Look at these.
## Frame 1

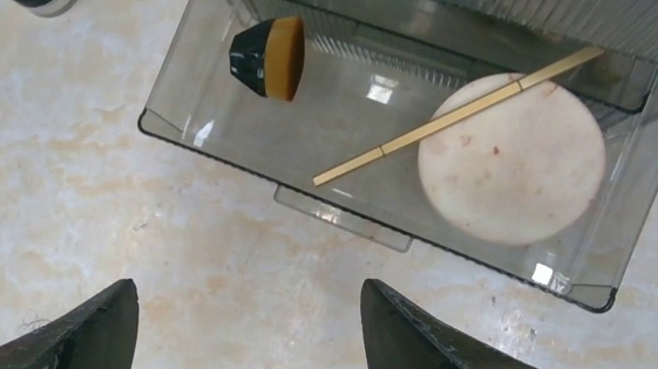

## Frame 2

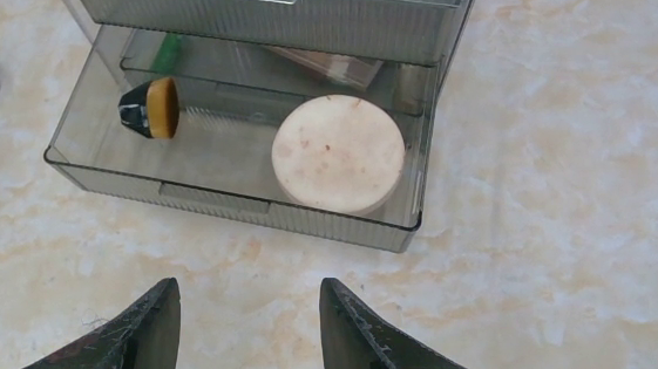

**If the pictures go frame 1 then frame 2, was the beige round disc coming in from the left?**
no

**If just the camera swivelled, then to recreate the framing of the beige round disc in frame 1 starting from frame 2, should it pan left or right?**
left

